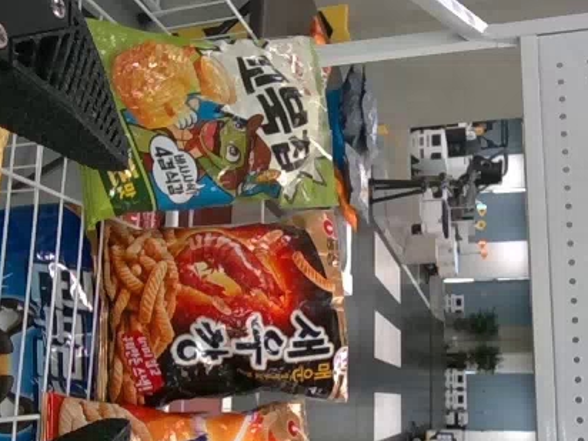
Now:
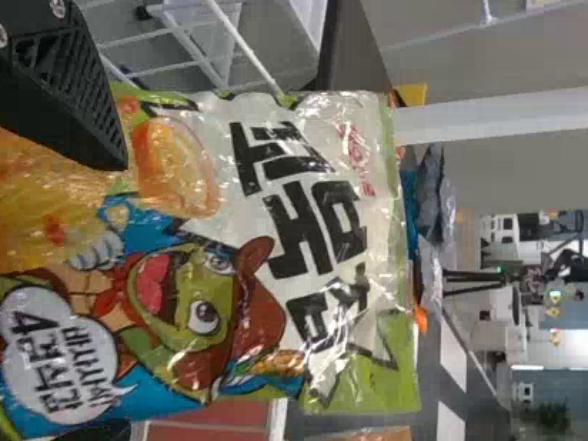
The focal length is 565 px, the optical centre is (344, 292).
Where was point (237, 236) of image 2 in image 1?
[246, 113]
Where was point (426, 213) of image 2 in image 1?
[351, 124]
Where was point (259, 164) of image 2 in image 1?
[252, 78]
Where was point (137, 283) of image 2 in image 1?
[203, 135]
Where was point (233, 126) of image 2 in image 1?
[238, 59]
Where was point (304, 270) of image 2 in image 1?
[278, 131]
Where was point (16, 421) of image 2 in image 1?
[157, 197]
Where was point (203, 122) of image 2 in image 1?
[224, 57]
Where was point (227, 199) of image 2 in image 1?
[240, 95]
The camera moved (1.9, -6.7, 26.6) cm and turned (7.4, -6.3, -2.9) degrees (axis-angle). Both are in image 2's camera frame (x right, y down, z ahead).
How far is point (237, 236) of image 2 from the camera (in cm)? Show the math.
In image 1: (246, 113)
Lens distortion: small
Corrected for the turn = (246, 113) rotated by (-7.4, 6.3, 2.9) degrees = (318, 189)
Disparity in x = 318 − 237 = 81 px
Pixels from centre = 318 − 344 = -26 px
Depth = (focal length × move right − pixels from centre × move ahead) ÷ disparity = (565 × 1.9 − (-26) × 26.6) ÷ 81 = (1073.5 − (-691.6)) ÷ 81 = 1765.1 ÷ 81 = 21.8 cm
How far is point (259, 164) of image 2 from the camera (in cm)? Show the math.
In image 1: (252, 78)
Lens distortion: small
Corrected for the turn = (252, 78) rotated by (-7.4, 6.3, 2.9) degrees = (326, 157)
Disparity in x = 326 − 259 = 67 px
Pixels from centre = 326 − 344 = -18 px
Depth = (focal length × move right − pixels from centre × move ahead) ÷ disparity = (565 × 1.9 − (-18) × 26.6) ÷ 67 = (1073.5 − (-478.8)) ÷ 67 = 1552.3 ÷ 67 = 23.2 cm
